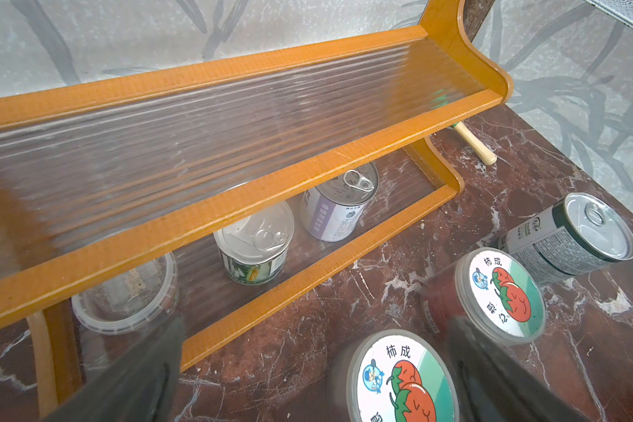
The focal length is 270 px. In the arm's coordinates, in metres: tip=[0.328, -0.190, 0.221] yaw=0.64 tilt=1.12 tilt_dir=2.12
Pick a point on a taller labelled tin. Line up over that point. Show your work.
Taller labelled tin: pixel (577, 237)
Spot straight below the gripper: (271, 373)
Offset right in the picture ≈ 0.295 m
Offset up in the picture ≈ 0.105 m
Picture right, in the arm's axes = (cos(yaw), sin(yaw)) = (cos(0.64), sin(0.64)) = (0.802, 0.597)
Picture up, in the arm's axes = (-sin(yaw), cos(yaw)) = (-0.597, 0.802)
Move = offset right × picture right + offset up × picture up = 0.295 × (0.802, 0.597) + 0.105 × (-0.597, 0.802) = (0.174, 0.260) m
Target = tip + move = (0.328, -0.190) + (0.174, 0.260) = (0.502, 0.070) m
Length of the move = √(0.174² + 0.260²) = 0.313 m
Lined up already (within 0.02 m)? 0.313 ≥ 0.02, so no
